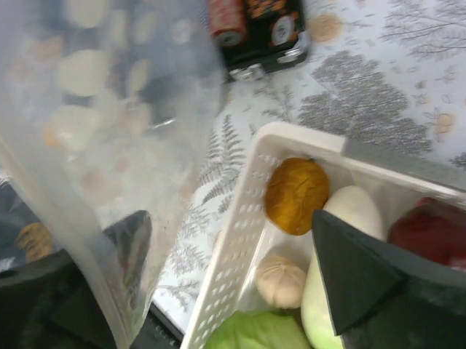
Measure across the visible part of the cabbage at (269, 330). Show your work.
Physical size ≈ 6.9 cm
Edge pixels: (215, 330), (301, 330)
Apparent size = 301 − 215 = 86 px
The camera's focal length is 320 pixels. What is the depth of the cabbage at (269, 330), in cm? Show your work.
Depth = focal length × physical size ÷ apparent size = 320 × 6.9 ÷ 86 = 25.7 cm
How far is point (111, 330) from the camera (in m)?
0.102
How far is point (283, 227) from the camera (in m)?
0.271
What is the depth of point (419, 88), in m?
0.273
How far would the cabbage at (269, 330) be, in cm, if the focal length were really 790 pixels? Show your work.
Depth = focal length × physical size ÷ apparent size = 790 × 6.9 ÷ 86 = 63.4 cm
